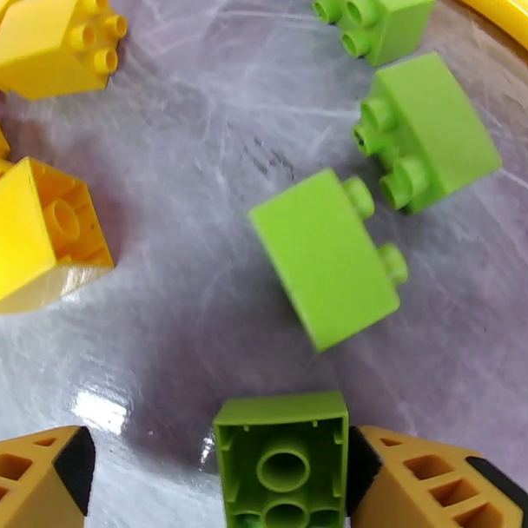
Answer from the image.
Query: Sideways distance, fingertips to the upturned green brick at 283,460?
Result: Right 1.5 centimetres.
